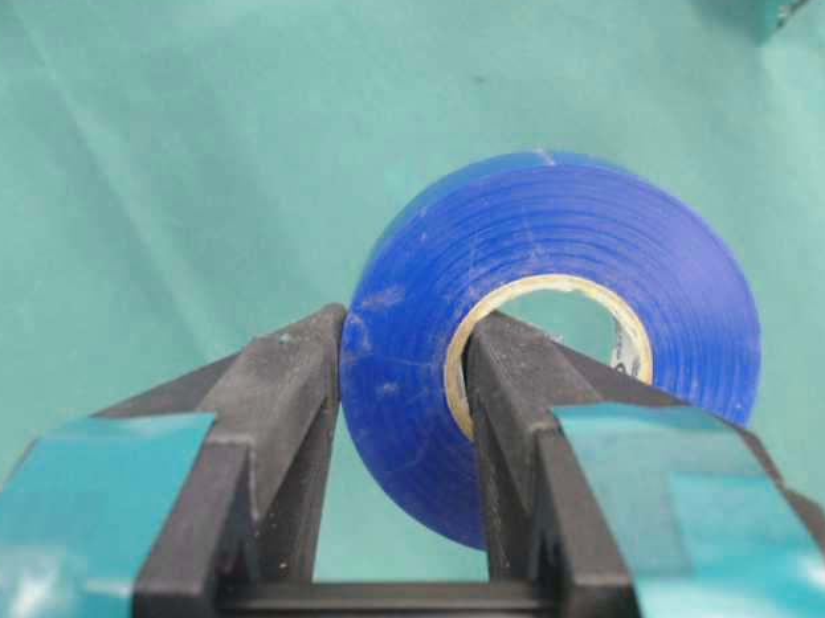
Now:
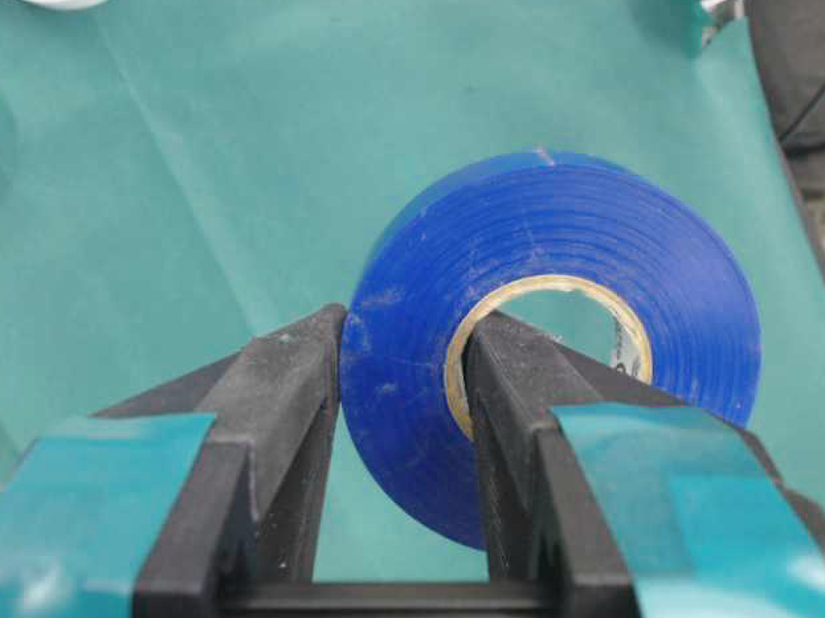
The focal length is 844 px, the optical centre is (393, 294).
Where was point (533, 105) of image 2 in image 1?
[558, 99]
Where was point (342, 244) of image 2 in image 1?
[320, 269]
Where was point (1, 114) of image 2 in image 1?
out of view
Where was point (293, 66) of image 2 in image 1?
[257, 48]
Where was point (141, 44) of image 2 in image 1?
[64, 18]
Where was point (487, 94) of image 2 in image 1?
[502, 85]
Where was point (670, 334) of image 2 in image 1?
moved
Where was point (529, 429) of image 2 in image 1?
on the gripper
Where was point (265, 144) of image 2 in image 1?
[223, 146]
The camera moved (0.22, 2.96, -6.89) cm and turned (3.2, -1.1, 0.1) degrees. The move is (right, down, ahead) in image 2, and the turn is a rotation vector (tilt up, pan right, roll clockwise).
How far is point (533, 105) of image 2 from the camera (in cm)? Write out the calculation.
In image 1: (558, 99)
Lens distortion: small
With the camera's turn undone = (558, 99) rotated by (-3.2, 1.1, -0.1) degrees = (573, 147)
Disparity in y = 147 - 105 = 42 px
Pixels from centre = 147 - 294 = -147 px
Depth = (focal length * move down - pixels from centre * move ahead) / disparity = (844 * 2.96 - (-147) * (-6.89)) / 42 = (2498.24 - 1012.83) / 42 = 1485.41 / 42 = 35.4 cm
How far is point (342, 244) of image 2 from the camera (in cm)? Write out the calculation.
In image 1: (320, 269)
Lens distortion: small
With the camera's turn undone = (320, 269) rotated by (-3.2, 1.1, -0.1) degrees = (336, 316)
Disparity in y = 316 - 244 = 72 px
Pixels from centre = 316 - 294 = 22 px
Depth = (focal length * move down - pixels from centre * move ahead) / disparity = (844 * 2.96 - 22 * (-6.89)) / 72 = (2498.24 - (-151.58)) / 72 = 2649.82 / 72 = 36.8 cm
